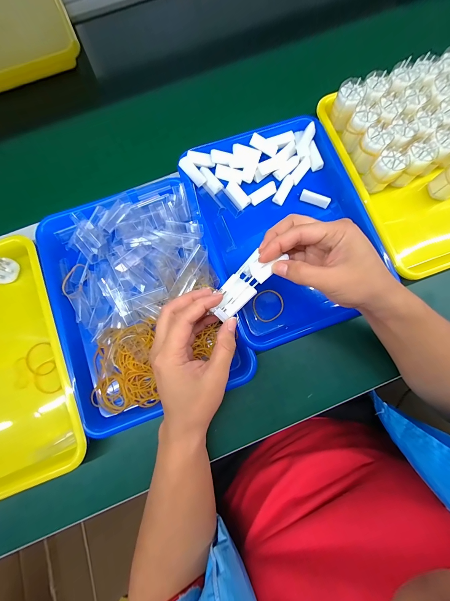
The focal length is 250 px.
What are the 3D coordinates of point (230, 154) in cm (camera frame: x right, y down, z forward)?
(0.8, -23.5, 41.0)

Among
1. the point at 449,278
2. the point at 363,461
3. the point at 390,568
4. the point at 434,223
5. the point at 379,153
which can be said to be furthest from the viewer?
the point at 434,223

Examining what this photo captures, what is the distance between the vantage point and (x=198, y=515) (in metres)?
0.309

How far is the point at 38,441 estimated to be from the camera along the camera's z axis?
0.499m

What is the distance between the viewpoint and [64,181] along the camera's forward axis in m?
0.773

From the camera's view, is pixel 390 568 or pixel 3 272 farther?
pixel 3 272

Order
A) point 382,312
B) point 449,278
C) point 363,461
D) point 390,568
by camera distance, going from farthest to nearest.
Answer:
point 449,278, point 363,461, point 382,312, point 390,568

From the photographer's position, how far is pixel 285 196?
417 millimetres

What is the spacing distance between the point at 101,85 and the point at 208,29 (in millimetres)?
557

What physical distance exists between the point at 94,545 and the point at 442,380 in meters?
0.871

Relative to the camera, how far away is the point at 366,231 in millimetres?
393

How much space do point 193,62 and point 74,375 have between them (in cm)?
156.3

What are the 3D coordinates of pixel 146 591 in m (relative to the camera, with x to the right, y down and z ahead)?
(-0.086, 0.320, 0.280)

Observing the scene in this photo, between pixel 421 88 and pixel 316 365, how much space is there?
44.7 centimetres

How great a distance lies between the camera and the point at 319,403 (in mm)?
379

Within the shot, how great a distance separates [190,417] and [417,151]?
469mm

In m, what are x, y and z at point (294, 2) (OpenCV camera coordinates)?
(0.276, -1.185, 1.016)

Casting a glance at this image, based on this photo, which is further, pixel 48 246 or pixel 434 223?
pixel 434 223

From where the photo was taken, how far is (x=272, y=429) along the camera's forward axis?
0.372 meters

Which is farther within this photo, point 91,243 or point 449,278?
point 449,278

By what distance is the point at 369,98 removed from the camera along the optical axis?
38.0cm

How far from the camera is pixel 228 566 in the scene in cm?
26.1

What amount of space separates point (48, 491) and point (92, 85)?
155.0 cm
